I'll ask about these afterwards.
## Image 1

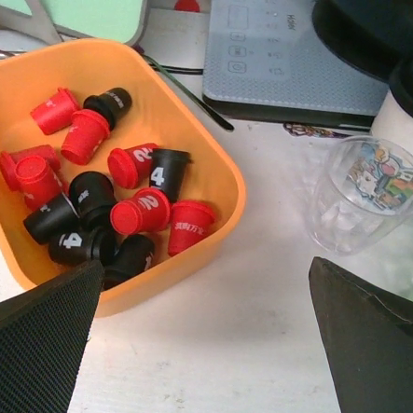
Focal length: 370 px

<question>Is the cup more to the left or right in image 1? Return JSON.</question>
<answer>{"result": "right"}</answer>
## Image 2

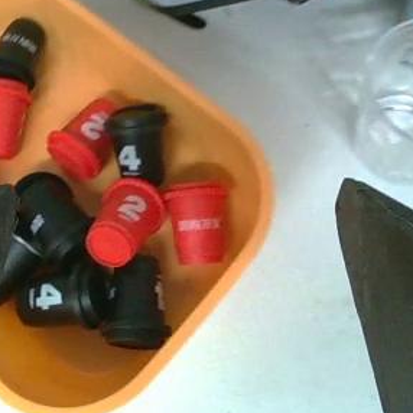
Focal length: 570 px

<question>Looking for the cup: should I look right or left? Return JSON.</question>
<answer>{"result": "left"}</answer>
